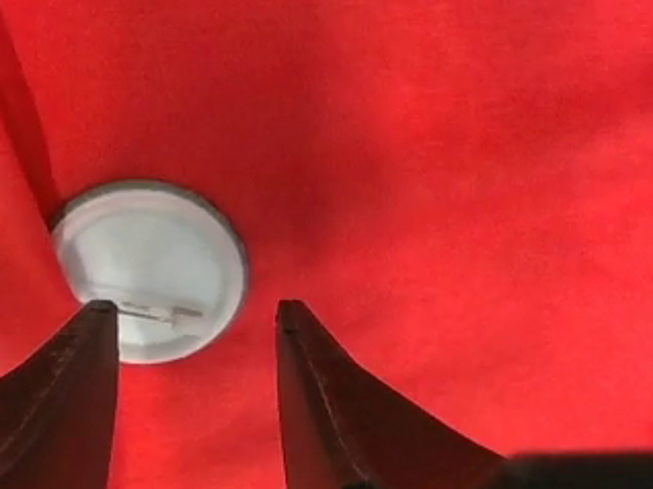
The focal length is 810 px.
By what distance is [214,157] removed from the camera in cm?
15.0

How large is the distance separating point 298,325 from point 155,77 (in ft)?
0.167

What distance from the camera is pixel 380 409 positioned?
9.5cm

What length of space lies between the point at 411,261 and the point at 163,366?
0.189ft

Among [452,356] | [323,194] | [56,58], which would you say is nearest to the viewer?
[56,58]

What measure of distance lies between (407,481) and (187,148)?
9.1cm

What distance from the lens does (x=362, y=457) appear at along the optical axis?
80 mm

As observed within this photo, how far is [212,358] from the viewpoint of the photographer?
174 mm

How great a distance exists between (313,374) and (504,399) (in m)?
0.090

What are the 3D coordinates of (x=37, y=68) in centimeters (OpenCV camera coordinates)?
(-5.1, -3.1, 13.7)

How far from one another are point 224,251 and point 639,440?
105mm

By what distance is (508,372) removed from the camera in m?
0.181

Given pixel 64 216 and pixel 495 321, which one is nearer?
pixel 64 216

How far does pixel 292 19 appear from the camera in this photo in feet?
0.446

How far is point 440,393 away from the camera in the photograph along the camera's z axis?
183 millimetres

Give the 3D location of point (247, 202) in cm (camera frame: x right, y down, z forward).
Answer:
(-1.6, -0.8, 15.6)

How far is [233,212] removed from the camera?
0.157 m

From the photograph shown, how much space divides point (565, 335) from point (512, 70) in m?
0.061

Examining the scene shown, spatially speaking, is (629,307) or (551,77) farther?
(629,307)

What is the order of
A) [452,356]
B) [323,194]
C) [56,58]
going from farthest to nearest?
[452,356] > [323,194] > [56,58]

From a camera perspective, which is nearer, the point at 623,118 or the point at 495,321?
the point at 623,118

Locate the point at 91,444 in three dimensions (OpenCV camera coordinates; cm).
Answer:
(-3.5, 3.0, 11.8)

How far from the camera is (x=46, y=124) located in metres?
0.142
